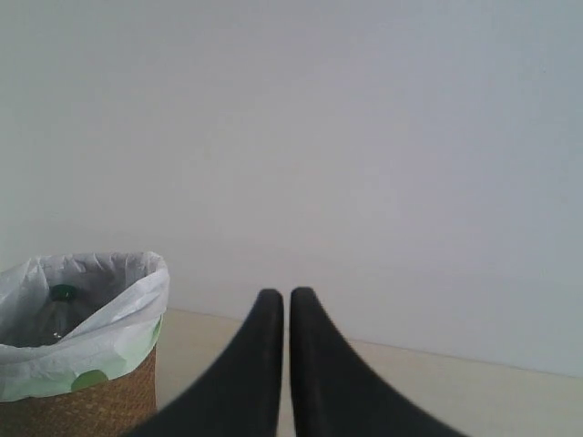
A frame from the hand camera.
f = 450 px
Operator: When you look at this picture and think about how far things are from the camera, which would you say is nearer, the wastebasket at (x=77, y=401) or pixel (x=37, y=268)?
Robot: The closer one is the wastebasket at (x=77, y=401).
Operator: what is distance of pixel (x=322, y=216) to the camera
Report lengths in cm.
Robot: About 81.2 centimeters.
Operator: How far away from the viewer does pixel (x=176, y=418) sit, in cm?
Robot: I'd say 6.3 centimeters.
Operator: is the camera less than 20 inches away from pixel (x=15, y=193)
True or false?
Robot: False
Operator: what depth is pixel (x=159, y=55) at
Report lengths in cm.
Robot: The depth is 80.3 centimeters.
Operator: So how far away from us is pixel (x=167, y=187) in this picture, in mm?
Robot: 889 millimeters.
